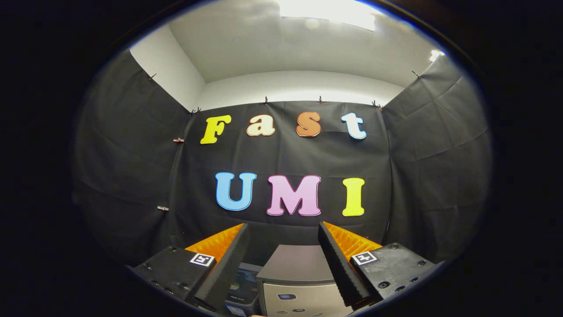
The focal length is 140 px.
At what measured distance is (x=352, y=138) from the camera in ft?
3.463

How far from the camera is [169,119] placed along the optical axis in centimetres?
100.9

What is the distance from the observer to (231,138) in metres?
1.159

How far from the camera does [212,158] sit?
1096 mm

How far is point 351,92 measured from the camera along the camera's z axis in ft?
6.569

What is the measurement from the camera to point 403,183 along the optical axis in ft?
2.541

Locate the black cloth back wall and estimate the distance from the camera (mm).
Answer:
[286, 154], 1062 mm

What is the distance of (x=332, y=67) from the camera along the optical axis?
209.6 cm

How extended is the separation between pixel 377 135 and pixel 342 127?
327mm

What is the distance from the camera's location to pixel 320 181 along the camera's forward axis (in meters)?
0.967

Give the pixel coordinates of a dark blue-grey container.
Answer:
(244, 281)

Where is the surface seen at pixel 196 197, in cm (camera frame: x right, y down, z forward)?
(-72.1, 30.2, 98.2)

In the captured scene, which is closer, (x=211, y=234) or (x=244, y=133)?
(x=211, y=234)

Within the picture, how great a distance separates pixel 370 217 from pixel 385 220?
15.5cm

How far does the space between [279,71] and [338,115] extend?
80.75 inches

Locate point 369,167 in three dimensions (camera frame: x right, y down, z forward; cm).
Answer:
(63.8, 2.2, 96.1)

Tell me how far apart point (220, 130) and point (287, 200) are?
929mm

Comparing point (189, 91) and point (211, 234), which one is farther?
point (189, 91)

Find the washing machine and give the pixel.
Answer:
(299, 281)

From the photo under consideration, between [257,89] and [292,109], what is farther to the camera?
[257,89]

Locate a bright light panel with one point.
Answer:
(327, 11)
